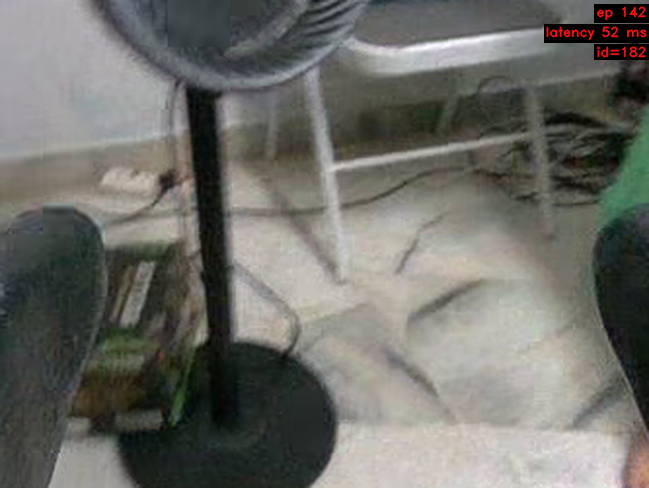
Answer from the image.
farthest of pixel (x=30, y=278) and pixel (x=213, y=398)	pixel (x=213, y=398)
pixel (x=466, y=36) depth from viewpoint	114.7 cm
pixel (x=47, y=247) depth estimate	8.2 cm
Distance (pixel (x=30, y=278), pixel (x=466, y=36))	114.0 cm
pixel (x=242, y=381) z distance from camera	109.2 cm
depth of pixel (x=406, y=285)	128.6 cm
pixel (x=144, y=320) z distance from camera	98.8 cm
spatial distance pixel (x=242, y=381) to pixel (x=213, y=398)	8.4 cm
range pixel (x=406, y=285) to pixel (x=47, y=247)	121.7 cm
